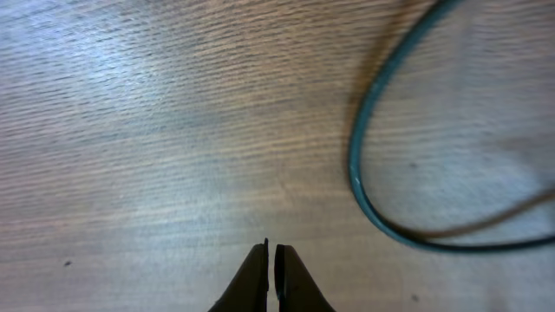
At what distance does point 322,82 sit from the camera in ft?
0.372

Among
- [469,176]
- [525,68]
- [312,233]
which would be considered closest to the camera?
[525,68]

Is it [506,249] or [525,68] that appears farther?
[506,249]

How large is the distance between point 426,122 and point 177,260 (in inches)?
6.02

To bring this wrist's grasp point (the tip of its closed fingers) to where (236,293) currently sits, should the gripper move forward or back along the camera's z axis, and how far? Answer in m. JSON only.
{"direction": "back", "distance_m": 0.033}

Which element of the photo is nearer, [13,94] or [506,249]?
[13,94]

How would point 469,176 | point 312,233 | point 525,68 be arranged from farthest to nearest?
1. point 312,233
2. point 469,176
3. point 525,68

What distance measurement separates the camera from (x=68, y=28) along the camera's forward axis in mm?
110

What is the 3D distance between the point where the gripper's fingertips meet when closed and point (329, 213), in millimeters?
57

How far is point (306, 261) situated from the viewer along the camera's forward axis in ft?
0.526

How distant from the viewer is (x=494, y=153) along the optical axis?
0.402 ft

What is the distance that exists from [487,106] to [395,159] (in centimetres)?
4.1

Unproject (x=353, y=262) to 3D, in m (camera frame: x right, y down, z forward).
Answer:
(0.044, 0.060, 0.158)

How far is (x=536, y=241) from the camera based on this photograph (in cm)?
14.2

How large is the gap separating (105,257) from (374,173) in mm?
165

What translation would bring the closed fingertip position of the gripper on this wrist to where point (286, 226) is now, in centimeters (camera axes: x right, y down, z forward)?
(0.6, 0.3, 5.5)

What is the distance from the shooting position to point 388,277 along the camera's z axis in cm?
16.2

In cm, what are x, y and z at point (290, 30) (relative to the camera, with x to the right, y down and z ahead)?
(0.6, -4.7, 10.5)

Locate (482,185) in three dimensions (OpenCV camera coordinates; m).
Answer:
(0.097, 0.014, 0.130)

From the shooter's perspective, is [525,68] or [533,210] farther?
[533,210]

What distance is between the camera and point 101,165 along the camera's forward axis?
0.140m

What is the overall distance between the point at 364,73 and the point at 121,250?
16.6 centimetres

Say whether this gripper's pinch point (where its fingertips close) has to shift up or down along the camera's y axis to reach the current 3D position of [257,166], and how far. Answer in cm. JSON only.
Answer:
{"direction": "up", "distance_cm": 2.9}

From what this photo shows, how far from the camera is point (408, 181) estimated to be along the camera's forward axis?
0.132 m

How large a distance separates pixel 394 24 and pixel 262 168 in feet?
0.263

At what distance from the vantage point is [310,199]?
0.141 meters

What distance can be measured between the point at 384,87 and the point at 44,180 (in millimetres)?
174
